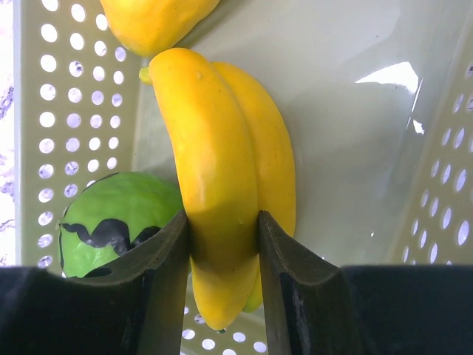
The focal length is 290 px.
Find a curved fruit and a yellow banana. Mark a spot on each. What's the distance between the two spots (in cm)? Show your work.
Curved fruit: pixel (201, 111), depth ≈ 12.1 cm
Yellow banana: pixel (273, 155), depth ≈ 14.8 cm
Offset across the image ≈ 3.7 cm
Depth offset = 14.8 - 12.1 = 2.7 cm
Total distance = √(offset across the image² + depth offset²) = √(3.7² + 2.7²) = 4.6 cm
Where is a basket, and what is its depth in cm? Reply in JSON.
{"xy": [368, 81], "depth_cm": 15.9}
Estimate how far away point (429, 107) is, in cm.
15.0
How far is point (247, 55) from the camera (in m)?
0.181
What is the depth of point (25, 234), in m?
0.168
